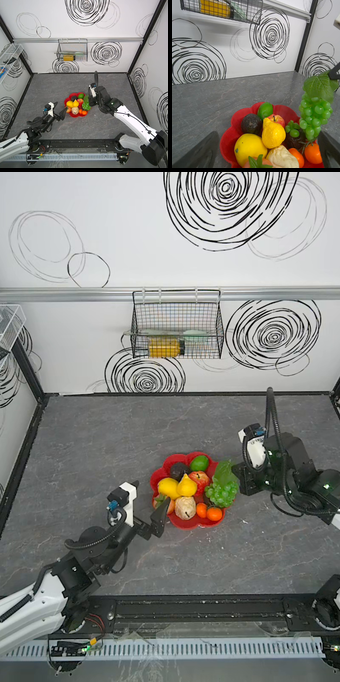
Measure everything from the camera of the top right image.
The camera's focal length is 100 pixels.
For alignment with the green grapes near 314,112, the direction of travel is right.
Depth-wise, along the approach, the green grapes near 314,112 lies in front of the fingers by 115 mm.
